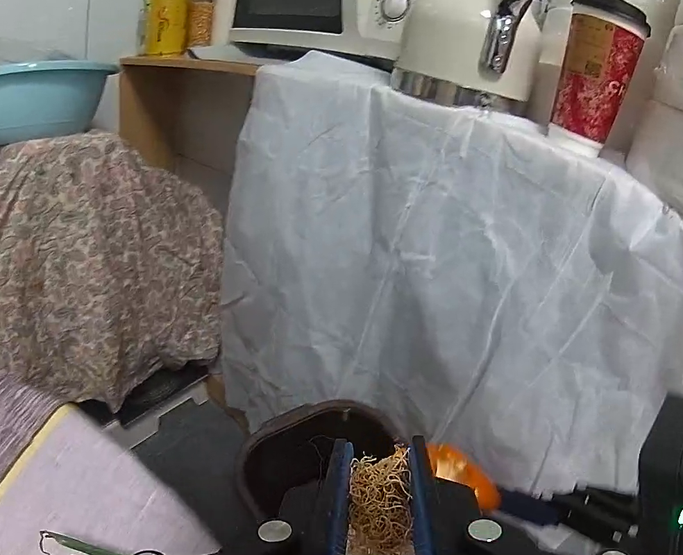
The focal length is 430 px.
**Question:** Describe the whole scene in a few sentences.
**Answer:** A cream kettle, a red patterned paper cup and a white appliance with a dial stand on a surface covered by a white sheet. To the left, a blue basin sits above something draped in a floral cloth. At the bottom, a gripper holds a brown stringy clump near a dark bin and an orange object.

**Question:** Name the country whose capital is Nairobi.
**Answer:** Kenya

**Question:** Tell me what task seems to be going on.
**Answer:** The gripper seems to be dropping a stringy brown clump into a bin.

**Question:** The white sheet at (449,266) is how far from the camera?
**Answer:** The camera is 44.3cm from the white sheet at (449,266).

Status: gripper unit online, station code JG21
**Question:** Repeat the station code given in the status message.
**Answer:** JG21

**Question:** If you stretched a string from the white sheet at (449,266) straight to the thin green stem at (81,547), how long would it be?
**Answer:** ~42.0cm

**Question:** Could you work out the distance between the cream kettle at (473,37) and the floral cloth at (81,266)?
**Answer:** My estimate is 67.8cm.

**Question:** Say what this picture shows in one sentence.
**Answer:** A gripper holds a tangle of thin brown strands above a dark bin, beside a counter draped with a white sheet.

